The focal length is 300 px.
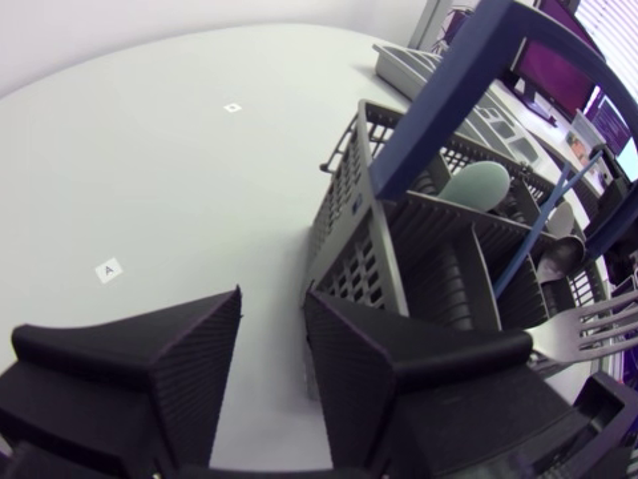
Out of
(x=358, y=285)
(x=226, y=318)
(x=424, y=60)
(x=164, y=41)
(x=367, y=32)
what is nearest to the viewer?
(x=226, y=318)

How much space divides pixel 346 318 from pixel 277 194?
0.205 m

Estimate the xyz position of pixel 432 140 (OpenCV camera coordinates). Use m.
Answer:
(0.036, -0.030, 0.086)

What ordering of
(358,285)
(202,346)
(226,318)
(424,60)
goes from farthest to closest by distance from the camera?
(424,60) → (358,285) → (226,318) → (202,346)

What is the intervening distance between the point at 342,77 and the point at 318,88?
83mm

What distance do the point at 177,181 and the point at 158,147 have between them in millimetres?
52

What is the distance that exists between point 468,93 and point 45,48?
52.3 centimetres

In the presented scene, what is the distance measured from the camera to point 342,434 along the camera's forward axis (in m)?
0.064

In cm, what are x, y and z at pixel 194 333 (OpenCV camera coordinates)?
(-2.6, 2.1, 5.8)

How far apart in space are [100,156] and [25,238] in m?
0.109

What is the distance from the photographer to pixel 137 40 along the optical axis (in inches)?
14.41

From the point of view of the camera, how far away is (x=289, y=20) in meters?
0.616

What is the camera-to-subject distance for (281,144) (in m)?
0.302

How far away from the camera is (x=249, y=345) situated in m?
0.183

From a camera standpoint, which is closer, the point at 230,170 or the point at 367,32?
the point at 230,170

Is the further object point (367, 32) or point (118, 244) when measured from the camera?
point (367, 32)

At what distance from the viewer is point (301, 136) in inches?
12.63

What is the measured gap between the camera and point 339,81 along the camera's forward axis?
1.451ft

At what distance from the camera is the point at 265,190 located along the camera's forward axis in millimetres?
259

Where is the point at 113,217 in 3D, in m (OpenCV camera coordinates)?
(-0.159, -0.015, 0.195)

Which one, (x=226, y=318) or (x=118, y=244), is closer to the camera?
(x=226, y=318)

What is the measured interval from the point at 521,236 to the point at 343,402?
0.580 feet

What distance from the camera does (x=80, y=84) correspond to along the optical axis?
0.267m
